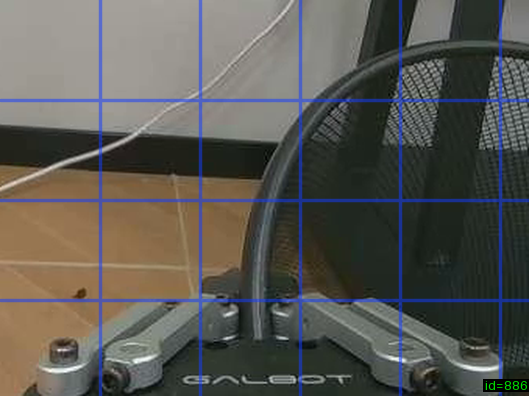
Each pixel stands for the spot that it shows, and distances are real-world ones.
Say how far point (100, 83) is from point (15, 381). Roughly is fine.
about 42 cm
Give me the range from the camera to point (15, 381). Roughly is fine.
about 52 cm
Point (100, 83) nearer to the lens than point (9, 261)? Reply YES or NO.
NO
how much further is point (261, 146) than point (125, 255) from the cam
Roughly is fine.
about 18 cm
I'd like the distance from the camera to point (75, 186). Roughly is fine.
about 82 cm
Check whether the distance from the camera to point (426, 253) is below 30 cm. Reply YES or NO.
NO
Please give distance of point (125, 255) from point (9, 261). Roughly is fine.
about 13 cm
